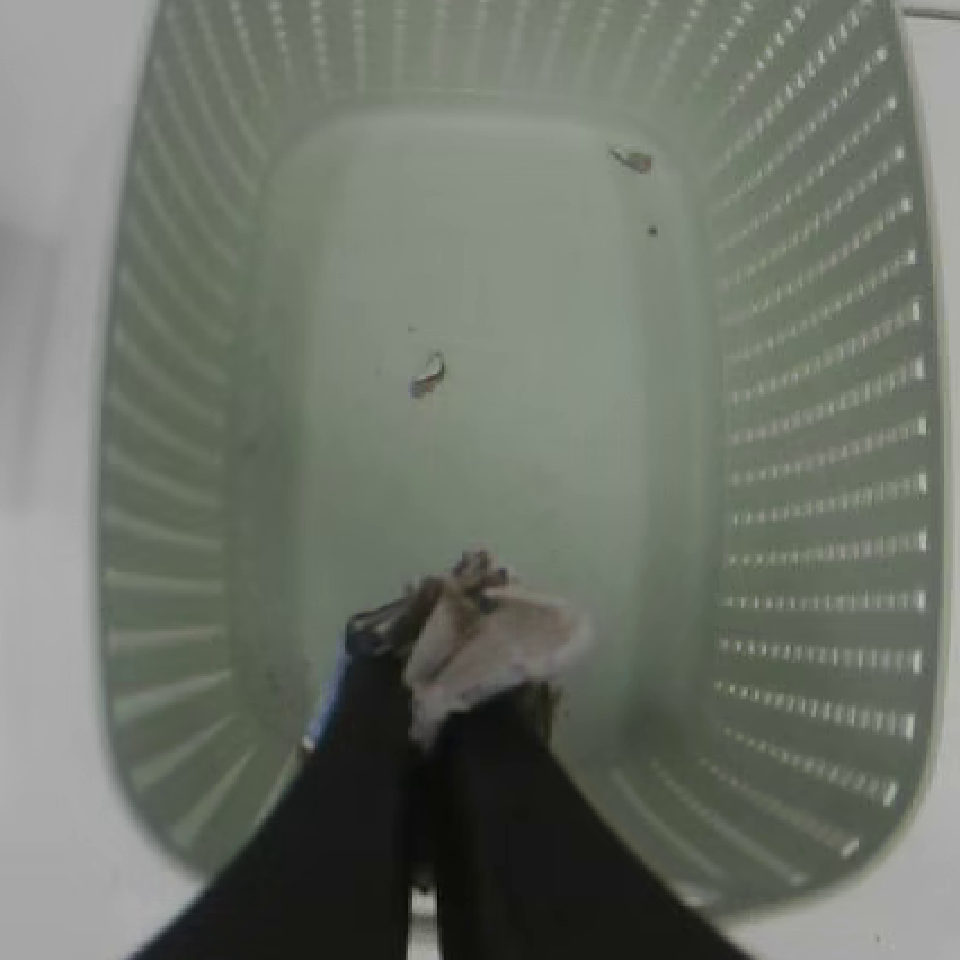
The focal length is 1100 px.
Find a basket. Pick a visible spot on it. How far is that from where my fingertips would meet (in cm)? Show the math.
Where the fingertips would meet: pixel (419, 688), depth: about 12.1 cm
Basket: pixel (523, 258), depth: about 30.7 cm
Ahead = object depth - fingertip depth = 30.7 - 12.1 = 18.6 cm
Right of the fingertips: about 2.7 cm
Down from the fingertips: about -8.1 cm
Straight-line distance = sqrt(ahead^2 + right^2 + down^2) = sqrt(18.6^2 + 2.7^2 + (-8.1)^2) = 20.5 cm
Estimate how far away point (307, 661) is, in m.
0.277
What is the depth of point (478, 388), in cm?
29.8
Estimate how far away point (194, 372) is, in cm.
26.2
